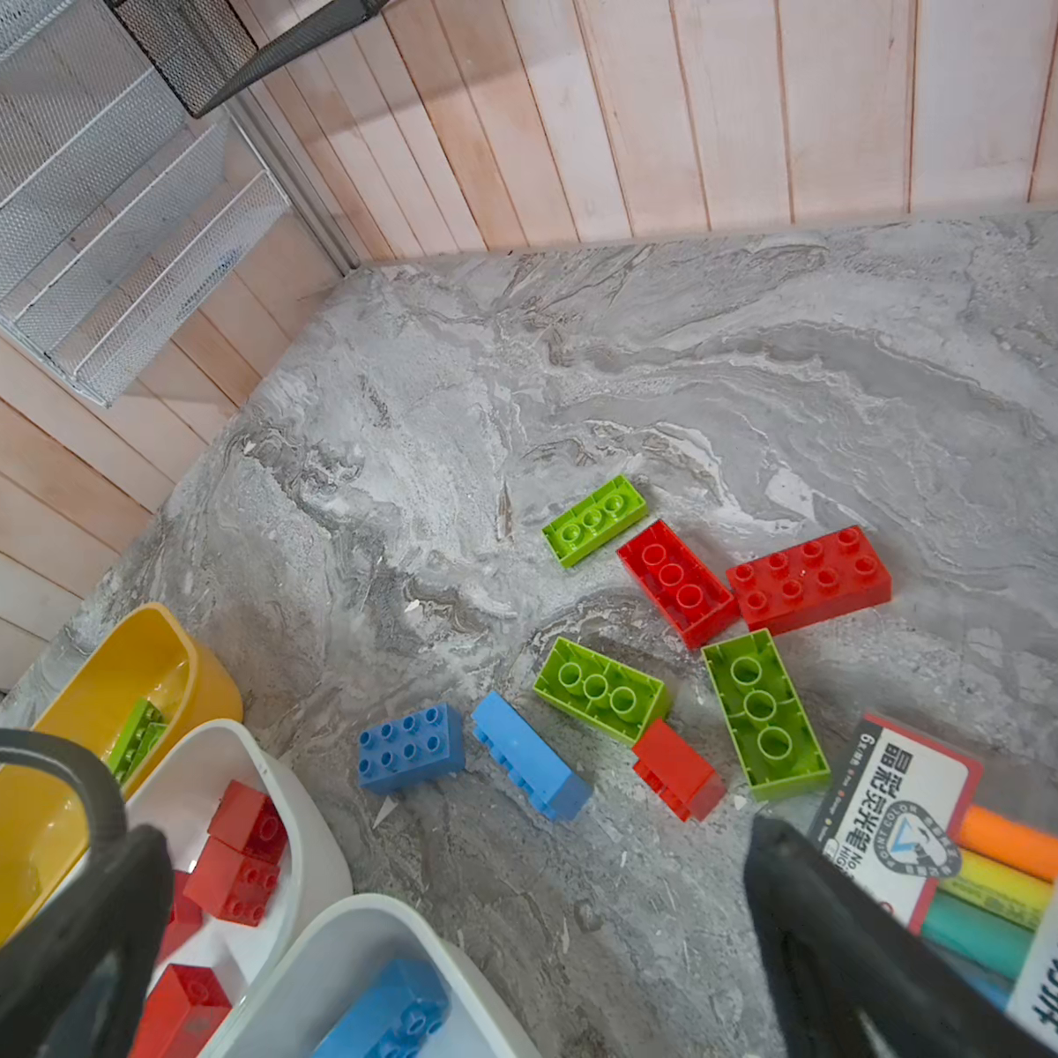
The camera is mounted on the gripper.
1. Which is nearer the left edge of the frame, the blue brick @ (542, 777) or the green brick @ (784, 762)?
the blue brick
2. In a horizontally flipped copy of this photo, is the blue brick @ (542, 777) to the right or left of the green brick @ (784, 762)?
right
